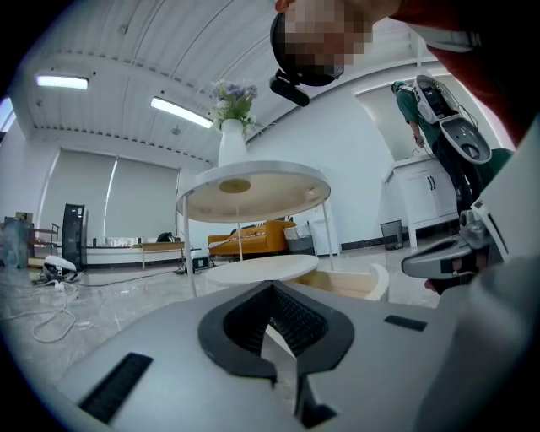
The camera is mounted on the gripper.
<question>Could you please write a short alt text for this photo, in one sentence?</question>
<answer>A wide-angle view from a gripper facing a round two-tier table in a bright room, with people nearby.</answer>
<question>Quick one: depth of the point located at (355, 283) (m)? Leave out the unit.</question>
<answer>0.27</answer>
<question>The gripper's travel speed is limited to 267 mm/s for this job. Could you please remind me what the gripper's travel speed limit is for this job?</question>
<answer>267 mm/s</answer>
<question>Tell me the distance from the camera to the spot at (238, 278). Answer in m. Leave out the unit.</question>
<answer>0.32</answer>
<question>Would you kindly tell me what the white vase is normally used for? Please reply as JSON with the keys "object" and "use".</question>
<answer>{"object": "white vase", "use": "holding and displaying flowers"}</answer>
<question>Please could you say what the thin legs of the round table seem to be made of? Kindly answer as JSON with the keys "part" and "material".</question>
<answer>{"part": "table legs", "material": "metal, apparently painted white"}</answer>
<question>how far the orange sofa located at (252, 236) from the point located at (355, 283)
Answer in m. Leave out the unit.</question>
<answer>1.57</answer>
